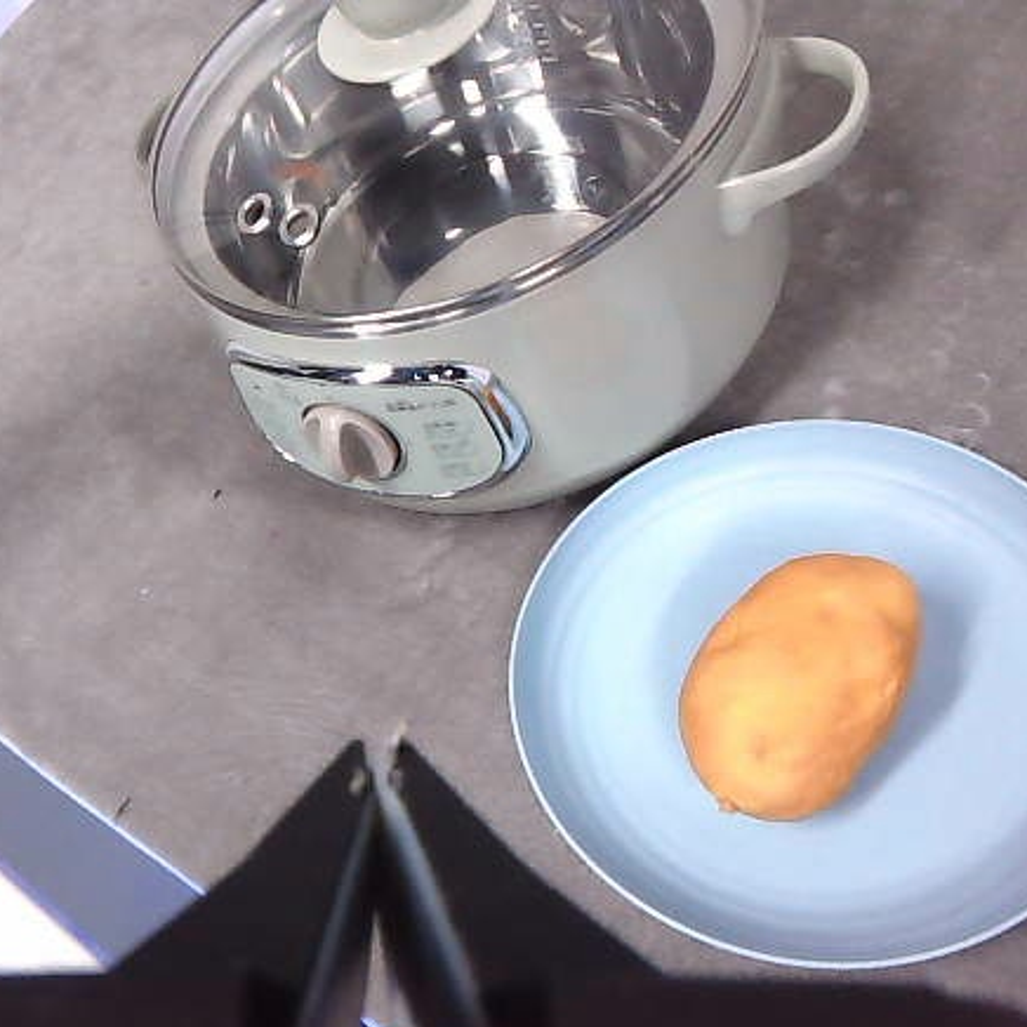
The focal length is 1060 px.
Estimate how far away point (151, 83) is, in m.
0.72
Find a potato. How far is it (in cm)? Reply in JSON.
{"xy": [797, 686], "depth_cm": 32.4}
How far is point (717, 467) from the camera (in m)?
0.42
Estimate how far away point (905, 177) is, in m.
0.48
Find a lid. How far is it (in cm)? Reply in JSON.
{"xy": [455, 140], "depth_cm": 48.6}
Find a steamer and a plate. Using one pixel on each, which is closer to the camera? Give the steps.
Steamer: at (597, 354), depth ≈ 36.5 cm
Plate: at (623, 639), depth ≈ 41.0 cm
Comparison: 36.5 < 41.0
Answer: steamer
